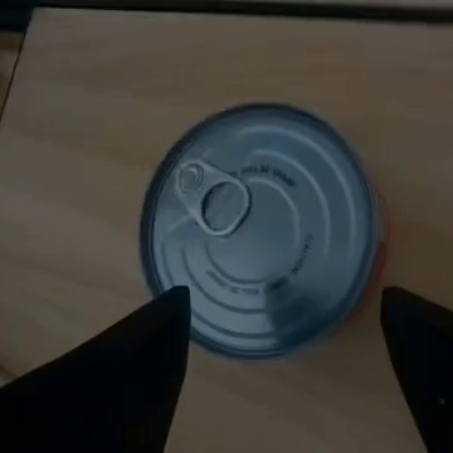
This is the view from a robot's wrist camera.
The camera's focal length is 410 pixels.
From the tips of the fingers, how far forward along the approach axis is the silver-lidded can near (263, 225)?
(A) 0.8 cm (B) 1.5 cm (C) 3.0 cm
C
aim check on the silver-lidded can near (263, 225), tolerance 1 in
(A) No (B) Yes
B
